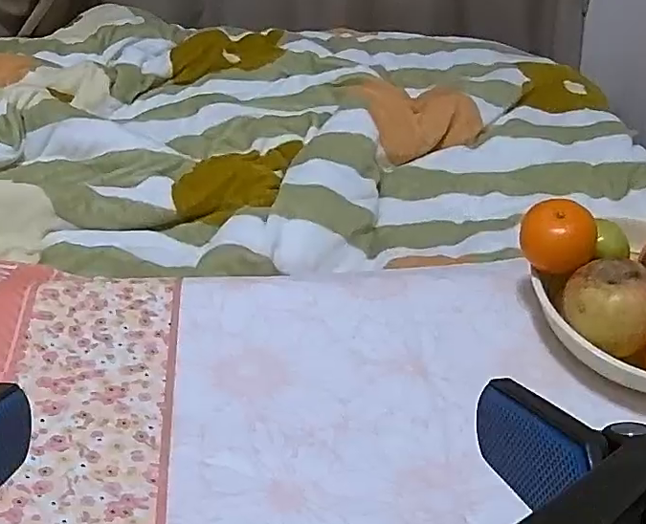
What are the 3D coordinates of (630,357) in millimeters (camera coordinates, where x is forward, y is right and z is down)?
(467, 216, 68)

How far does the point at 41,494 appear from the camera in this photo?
373 mm

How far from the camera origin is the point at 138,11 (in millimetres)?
1440

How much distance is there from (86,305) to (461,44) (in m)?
1.164

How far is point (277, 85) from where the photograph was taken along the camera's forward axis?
1.216 meters

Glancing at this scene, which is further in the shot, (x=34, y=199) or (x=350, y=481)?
(x=34, y=199)

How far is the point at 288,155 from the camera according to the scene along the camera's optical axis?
1009mm

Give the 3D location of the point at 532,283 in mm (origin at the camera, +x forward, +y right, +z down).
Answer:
(503, 151, 16)

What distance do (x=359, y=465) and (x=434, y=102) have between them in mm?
834

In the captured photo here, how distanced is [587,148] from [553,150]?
60mm

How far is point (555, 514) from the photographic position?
0.080 metres

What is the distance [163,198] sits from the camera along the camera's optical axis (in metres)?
0.917

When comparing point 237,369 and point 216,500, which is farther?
point 237,369

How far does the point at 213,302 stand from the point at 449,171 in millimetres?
618

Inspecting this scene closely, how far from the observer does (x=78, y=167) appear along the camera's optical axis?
0.959 meters

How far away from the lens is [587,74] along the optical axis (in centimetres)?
153.5

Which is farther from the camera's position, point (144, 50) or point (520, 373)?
point (144, 50)
